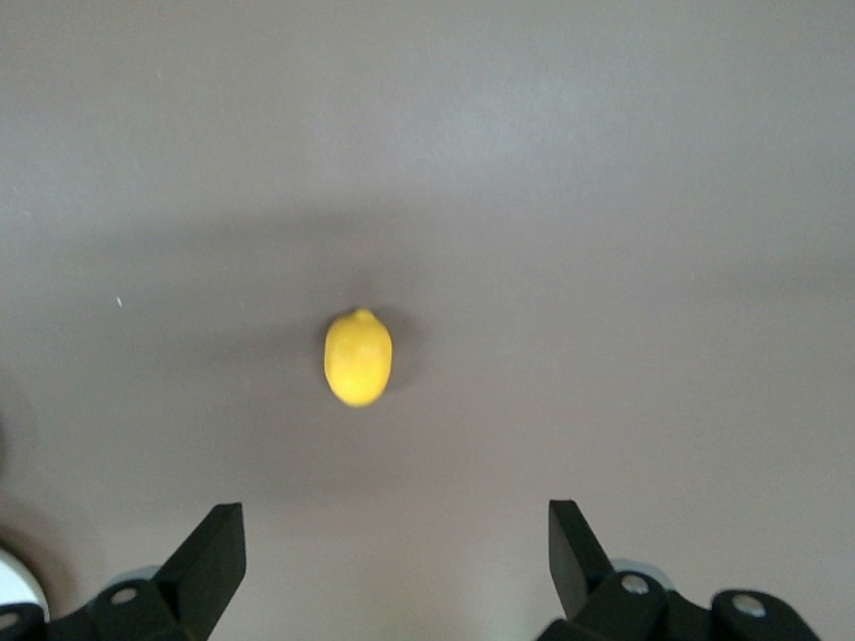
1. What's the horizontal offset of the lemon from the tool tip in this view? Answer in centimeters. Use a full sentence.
The horizontal offset in the image from the tool tip to the lemon is 5.2 centimeters to the left.
